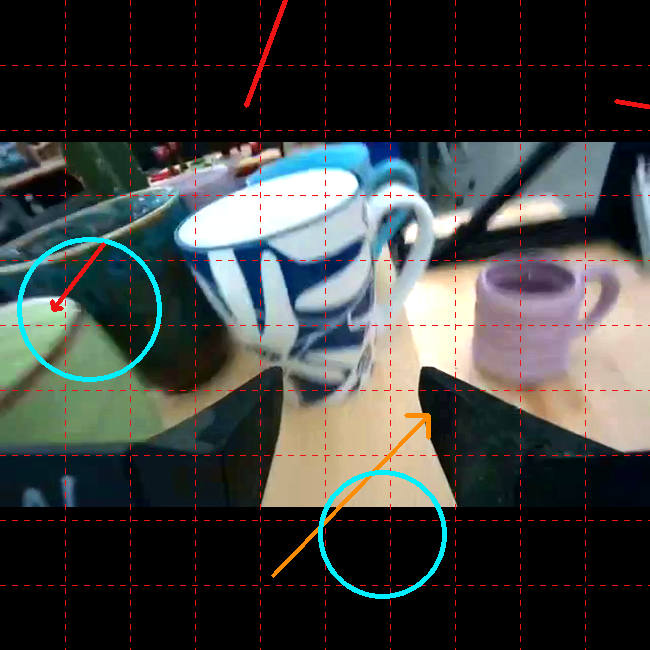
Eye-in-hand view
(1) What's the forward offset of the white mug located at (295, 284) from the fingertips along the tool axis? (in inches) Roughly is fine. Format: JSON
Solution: {"result_in": 1}
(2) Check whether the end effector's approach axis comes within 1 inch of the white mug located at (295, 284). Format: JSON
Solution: {"result": false}
